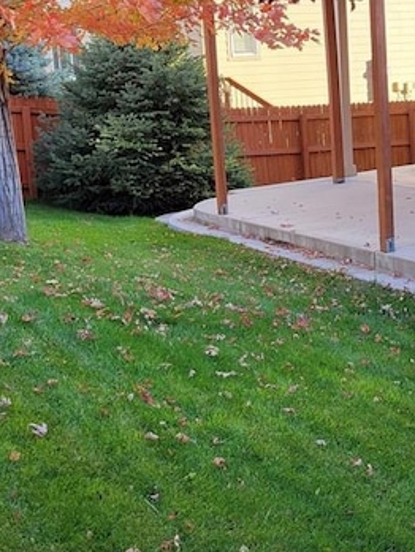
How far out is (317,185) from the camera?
36.2 ft

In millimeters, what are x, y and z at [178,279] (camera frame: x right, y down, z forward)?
(-194, 19, 6438)

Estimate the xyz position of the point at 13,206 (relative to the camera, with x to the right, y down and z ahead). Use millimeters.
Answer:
(-1530, -560, 7558)

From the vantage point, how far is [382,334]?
5.22m

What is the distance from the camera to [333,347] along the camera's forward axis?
4961 millimetres

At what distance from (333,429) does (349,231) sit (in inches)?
161

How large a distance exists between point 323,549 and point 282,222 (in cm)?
578

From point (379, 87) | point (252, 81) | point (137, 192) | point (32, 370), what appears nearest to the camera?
point (32, 370)

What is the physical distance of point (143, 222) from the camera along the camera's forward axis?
10102 mm

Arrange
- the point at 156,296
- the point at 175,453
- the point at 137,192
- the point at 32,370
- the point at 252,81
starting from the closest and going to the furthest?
the point at 175,453 → the point at 32,370 → the point at 156,296 → the point at 137,192 → the point at 252,81

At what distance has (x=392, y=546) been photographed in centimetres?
303

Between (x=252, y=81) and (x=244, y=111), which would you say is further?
(x=252, y=81)

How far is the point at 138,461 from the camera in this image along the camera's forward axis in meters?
3.58

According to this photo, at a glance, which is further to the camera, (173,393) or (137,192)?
(137,192)

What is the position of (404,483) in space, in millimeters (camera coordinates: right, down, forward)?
(742, 779, 3449)

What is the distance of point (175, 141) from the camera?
11.0m

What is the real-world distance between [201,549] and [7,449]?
37.5 inches

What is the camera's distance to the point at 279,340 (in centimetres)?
502

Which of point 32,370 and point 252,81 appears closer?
point 32,370

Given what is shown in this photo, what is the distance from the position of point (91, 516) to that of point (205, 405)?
1068mm

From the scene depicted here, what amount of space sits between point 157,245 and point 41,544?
535 cm

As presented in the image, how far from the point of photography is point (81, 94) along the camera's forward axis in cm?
1128

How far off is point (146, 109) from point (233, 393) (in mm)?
7257
